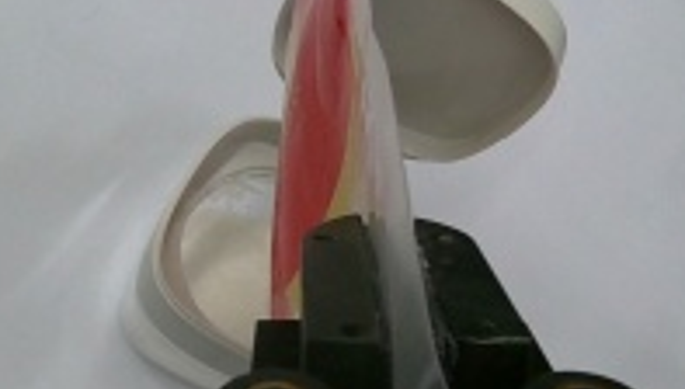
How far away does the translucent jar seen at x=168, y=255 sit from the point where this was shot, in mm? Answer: 220 mm
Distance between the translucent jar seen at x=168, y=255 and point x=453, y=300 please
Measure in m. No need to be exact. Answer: 0.14 m
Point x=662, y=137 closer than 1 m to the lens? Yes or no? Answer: Yes
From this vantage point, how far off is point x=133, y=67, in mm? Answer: 336 mm
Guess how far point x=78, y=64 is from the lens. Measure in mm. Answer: 328 mm
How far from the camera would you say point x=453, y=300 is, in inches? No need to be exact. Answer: 4 in
